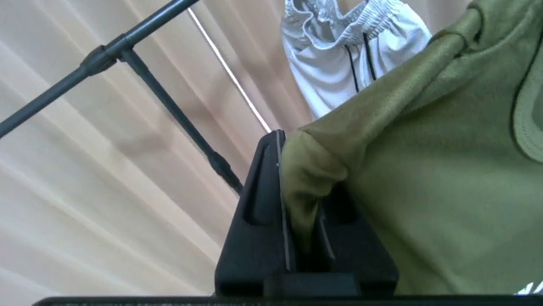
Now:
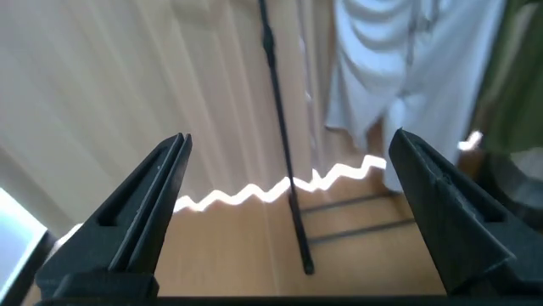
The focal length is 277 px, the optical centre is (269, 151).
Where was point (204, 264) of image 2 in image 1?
out of view
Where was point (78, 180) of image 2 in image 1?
out of view
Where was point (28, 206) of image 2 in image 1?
out of view
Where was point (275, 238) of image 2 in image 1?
out of view
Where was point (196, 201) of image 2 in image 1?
out of view
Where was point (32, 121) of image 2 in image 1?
out of view
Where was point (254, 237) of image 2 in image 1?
out of view
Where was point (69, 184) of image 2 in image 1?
out of view
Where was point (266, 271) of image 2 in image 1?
out of view
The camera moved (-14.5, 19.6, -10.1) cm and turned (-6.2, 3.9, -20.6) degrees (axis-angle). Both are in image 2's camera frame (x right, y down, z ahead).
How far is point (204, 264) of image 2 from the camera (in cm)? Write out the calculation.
In image 1: out of view, so can't triangulate
Estimated depth ~ 104.7 cm
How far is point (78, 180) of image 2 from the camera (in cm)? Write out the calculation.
In image 1: out of view, so can't triangulate
Estimated depth ~ 113.7 cm
